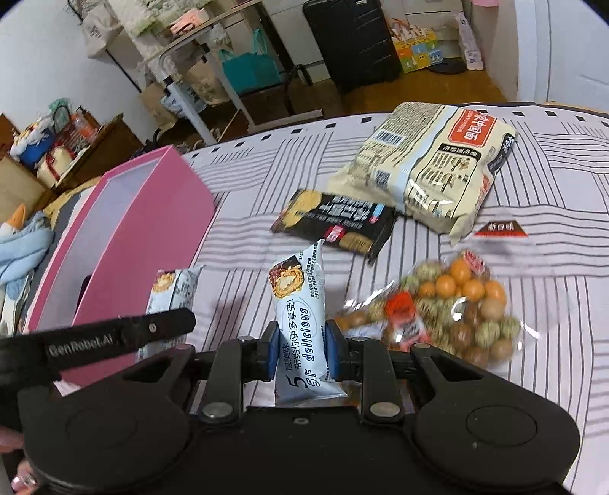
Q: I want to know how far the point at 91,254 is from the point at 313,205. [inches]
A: 14.4 in
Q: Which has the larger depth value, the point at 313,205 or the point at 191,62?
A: the point at 191,62
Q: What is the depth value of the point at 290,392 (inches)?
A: 4.9 in
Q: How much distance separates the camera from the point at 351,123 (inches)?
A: 14.2 in
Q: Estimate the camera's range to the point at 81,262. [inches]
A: 13.9 in
